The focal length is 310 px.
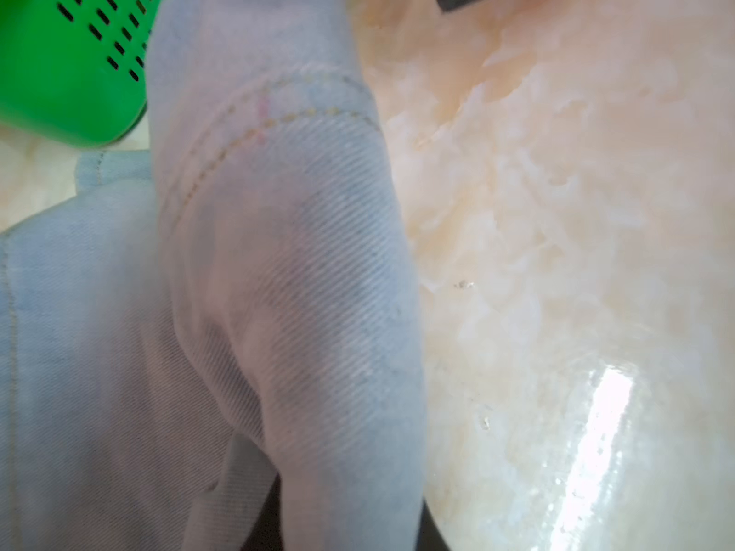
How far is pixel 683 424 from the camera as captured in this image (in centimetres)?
11.0

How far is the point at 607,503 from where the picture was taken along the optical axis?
4.27 inches

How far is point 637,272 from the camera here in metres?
0.120

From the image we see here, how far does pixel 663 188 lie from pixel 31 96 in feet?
0.841

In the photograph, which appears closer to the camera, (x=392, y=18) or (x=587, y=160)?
(x=587, y=160)

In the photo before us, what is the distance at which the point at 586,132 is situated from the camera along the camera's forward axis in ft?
0.429

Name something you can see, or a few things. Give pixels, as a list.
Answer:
- denim skirt (287, 286)

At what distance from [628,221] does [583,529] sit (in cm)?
10.1

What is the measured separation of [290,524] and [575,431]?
0.100m

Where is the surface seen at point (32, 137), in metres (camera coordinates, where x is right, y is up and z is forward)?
(-0.207, 0.080, 0.172)

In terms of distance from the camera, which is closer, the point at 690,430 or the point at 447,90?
the point at 690,430

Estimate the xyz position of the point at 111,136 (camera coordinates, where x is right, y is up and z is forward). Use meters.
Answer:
(-0.139, 0.071, 0.154)

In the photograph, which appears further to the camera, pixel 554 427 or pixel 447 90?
pixel 447 90

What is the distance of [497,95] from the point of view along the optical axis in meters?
0.138

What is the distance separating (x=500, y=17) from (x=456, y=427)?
0.548 feet

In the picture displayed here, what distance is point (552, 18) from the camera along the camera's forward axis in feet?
0.464

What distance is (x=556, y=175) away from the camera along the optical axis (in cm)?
12.9

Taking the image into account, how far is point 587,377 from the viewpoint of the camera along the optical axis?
0.379 ft
